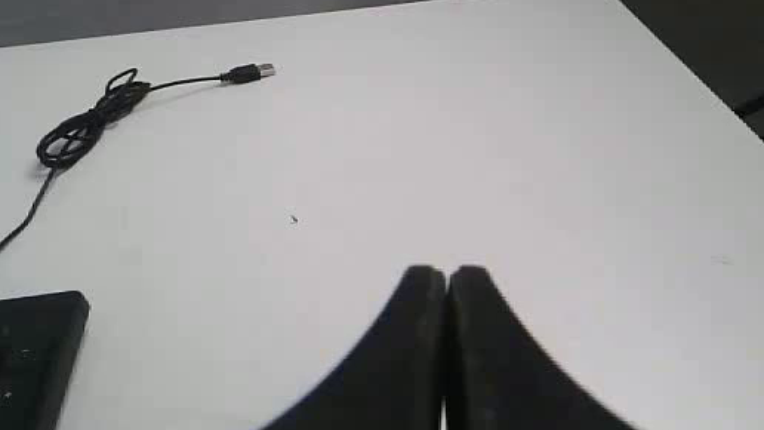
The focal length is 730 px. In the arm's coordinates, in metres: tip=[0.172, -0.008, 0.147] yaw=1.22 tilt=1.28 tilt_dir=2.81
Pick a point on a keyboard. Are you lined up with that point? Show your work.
Keyboard: at (21, 341)
Spot straight below the gripper: below the image
Offset right in the image ≈ -0.190 m
Offset up in the image ≈ 0.133 m
Image right, in the arm's axes = (cos(yaw), sin(yaw)) = (cos(1.22), sin(1.22)) = (0.344, 0.939)
Image up, in the arm's axes = (-sin(yaw), cos(yaw)) = (-0.939, 0.344)
Move = offset right × image right + offset up × image up = -0.190 × (0.344, 0.939) + 0.133 × (-0.939, 0.344) = (-0.190, -0.133) m
New position = tip + move = (0.172, -0.008) + (-0.190, -0.133) = (-0.018, -0.141) m
Distance to move = √((-0.190)² + (-0.133)²) = 0.232 m
Lined up (within 0.02 m)? 0.232 ≥ 0.02, so no
